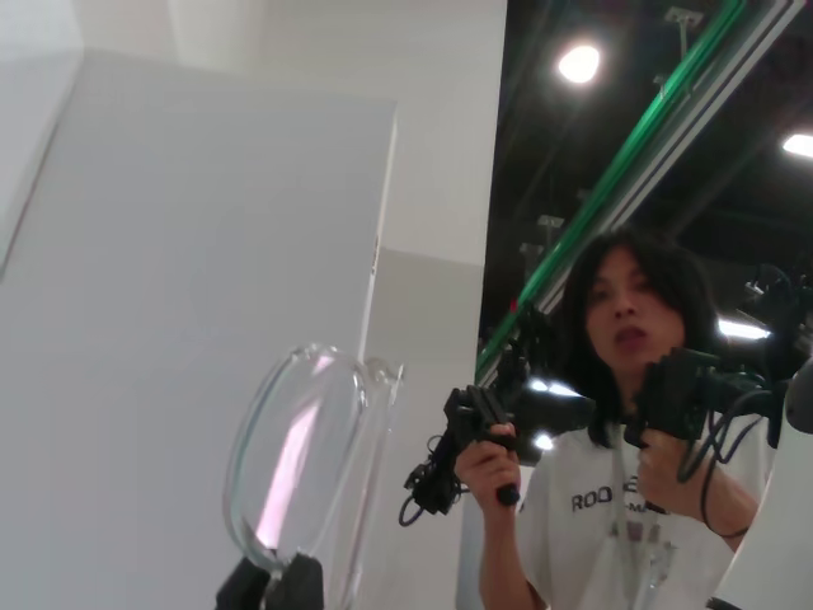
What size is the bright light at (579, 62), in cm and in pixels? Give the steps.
True span ≈ 16.1 cm
Endpoints: (565, 56), (596, 71)
Apparent span = √((596 - 565)² + (71 - 56)²) = 34 px
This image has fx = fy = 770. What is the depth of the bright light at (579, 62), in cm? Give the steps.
Depth = focal length × true span / apparent span = 770 × 16.1 / 34 = 364.6 cm
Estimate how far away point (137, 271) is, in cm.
84.5
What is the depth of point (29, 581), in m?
0.708
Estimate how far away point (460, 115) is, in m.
2.308
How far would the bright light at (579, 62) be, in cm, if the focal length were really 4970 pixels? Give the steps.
Depth = focal length × true span / apparent span = 4970 × 16.1 / 34 = 2353.4 cm
